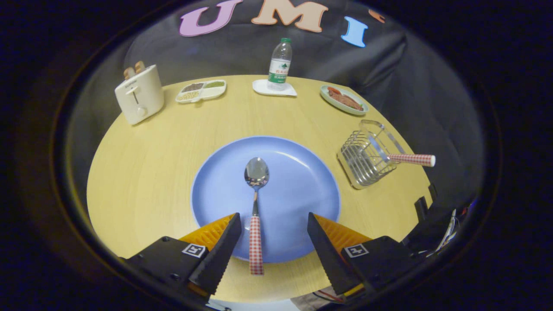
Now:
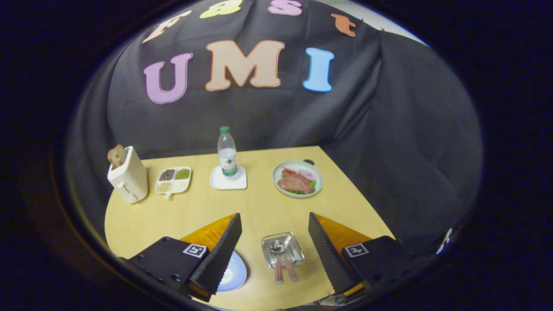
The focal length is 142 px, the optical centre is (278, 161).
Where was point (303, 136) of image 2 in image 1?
[336, 75]
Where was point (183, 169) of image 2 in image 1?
[215, 82]
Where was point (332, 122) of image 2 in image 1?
[362, 71]
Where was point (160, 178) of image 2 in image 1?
[184, 90]
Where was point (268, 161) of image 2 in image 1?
[308, 85]
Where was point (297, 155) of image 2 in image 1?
hidden
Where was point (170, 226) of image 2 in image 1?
[196, 135]
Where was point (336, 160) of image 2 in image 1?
hidden
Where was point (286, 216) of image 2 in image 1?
[343, 128]
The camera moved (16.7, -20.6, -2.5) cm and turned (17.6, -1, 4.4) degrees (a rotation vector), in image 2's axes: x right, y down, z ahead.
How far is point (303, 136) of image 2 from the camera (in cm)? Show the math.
In image 1: (336, 75)
Lens distortion: too large to triangulate
Depth: about 76.1 cm
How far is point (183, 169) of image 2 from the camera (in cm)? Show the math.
In image 1: (215, 82)
Lens distortion: too large to triangulate
Depth: about 51.0 cm
